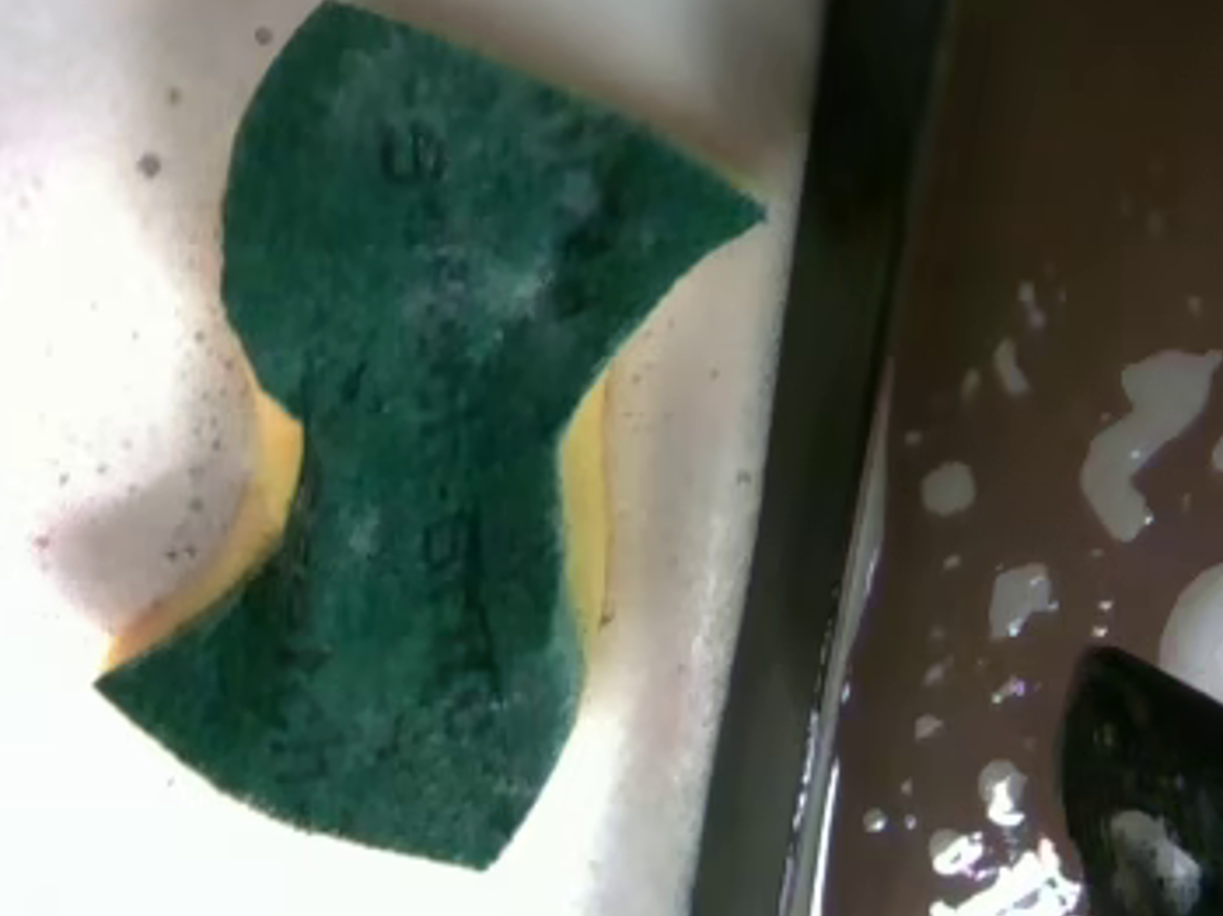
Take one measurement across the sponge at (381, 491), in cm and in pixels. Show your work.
Actual size ≈ 11.5 cm
Edge pixels: (265, 810), (533, 78)
Size in pixels = √((533 - 265)² + (810 - 78)²) = 780 px
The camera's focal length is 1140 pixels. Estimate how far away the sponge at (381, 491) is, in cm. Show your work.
Depth = focal length · actual size / size in pixels = 1140 · 11.5 / 780 = 16.8 cm
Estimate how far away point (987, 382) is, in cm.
20.2
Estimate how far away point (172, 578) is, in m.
0.188
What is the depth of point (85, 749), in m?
0.192
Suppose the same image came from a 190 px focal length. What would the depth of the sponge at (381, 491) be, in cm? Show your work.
Depth = focal length · actual size / size in pixels = 190 · 11.5 / 780 = 2.8 cm
